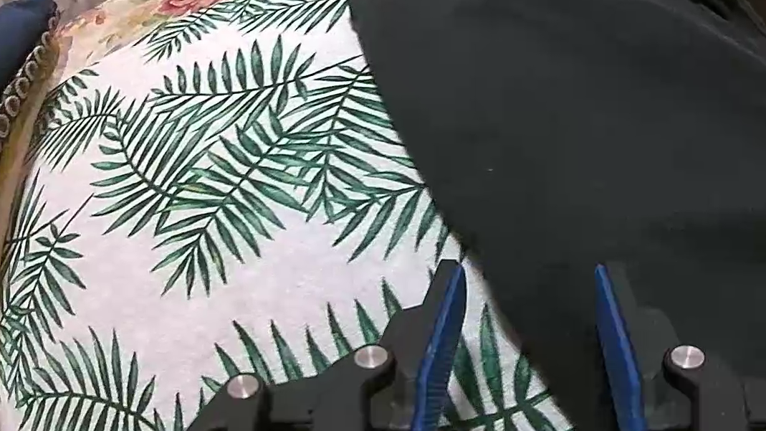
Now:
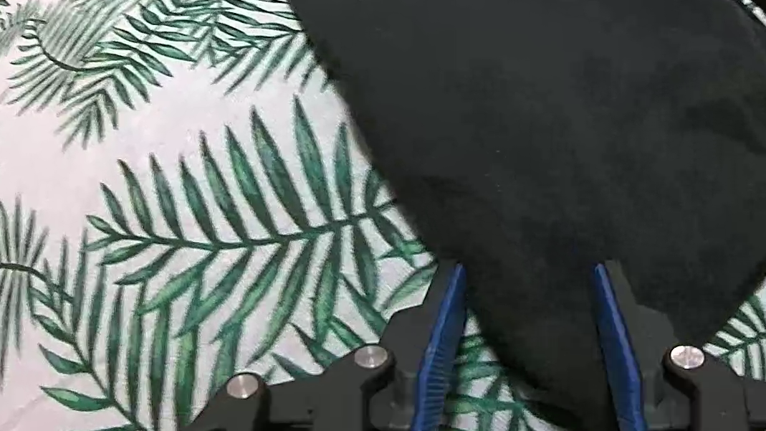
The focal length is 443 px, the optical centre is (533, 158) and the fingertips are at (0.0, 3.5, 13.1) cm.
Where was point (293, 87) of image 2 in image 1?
[426, 259]
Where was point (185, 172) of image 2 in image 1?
[314, 349]
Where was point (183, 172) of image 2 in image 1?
[312, 348]
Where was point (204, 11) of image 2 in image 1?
[312, 147]
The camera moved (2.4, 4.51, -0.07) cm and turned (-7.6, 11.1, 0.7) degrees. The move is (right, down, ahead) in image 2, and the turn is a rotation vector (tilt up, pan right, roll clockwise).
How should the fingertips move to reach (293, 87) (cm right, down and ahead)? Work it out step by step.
Same point in image 1: (426, 259)
Lens distortion: too large to triangulate
Depth by eye: about 15.3 cm
Right of the camera: about -9.4 cm
Down from the camera: about -2.8 cm
Offset = (right, down, depth) - fingertips = (-9.4, -2.8, 15.3) - (0.0, 3.5, 13.1) = (-9.4, -6.3, 2.2) cm
Would the fingertips close on that exact spot? no
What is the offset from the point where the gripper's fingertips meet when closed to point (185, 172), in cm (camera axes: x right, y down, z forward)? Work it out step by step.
Same point in image 1: (314, 349)
Lens distortion: too large to triangulate
Depth by eye: about 12.0 cm
Right of the camera: about -12.3 cm
Down from the camera: about 0.5 cm
Offset = (right, down, depth) - fingertips = (-12.3, 0.5, 12.0) - (0.0, 3.5, 13.1) = (-12.3, -3.0, -1.1) cm
Would the fingertips close on that exact spot? no
